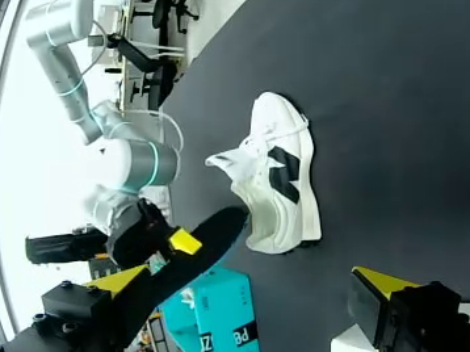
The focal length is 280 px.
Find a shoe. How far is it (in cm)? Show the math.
Position in the image: (268, 170)
Edge pixels: (251, 130), (307, 241)
Apparent span = √((307 − 251)² + (241 − 130)²) = 124 px
Actual span ≈ 21.7 cm
Distance from the camera = focal length × actual span / apparent span = 280 × 21.7 / 124 = 49.0 cm
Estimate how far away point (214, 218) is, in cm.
41.3
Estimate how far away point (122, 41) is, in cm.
229.6
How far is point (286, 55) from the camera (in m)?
0.514
